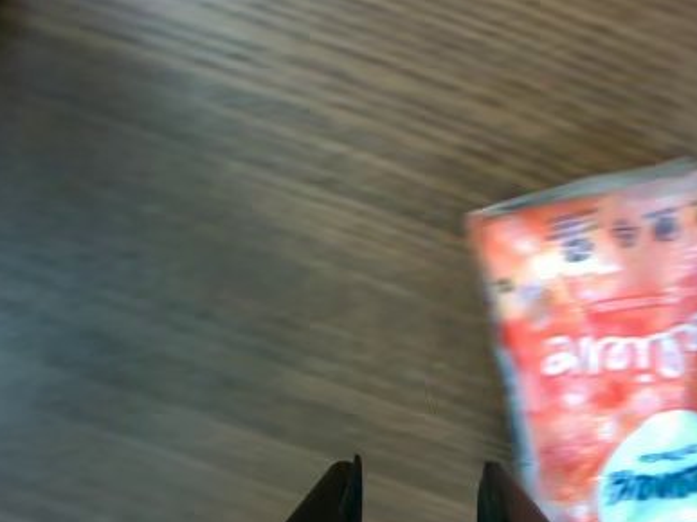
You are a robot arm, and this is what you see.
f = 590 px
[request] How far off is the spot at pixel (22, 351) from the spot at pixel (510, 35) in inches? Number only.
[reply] 5.6
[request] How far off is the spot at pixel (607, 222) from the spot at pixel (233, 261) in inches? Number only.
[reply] 3.4
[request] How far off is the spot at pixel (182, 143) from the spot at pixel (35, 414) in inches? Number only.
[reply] 3.2
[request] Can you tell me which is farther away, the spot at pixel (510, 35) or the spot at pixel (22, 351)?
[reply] spot at pixel (22, 351)
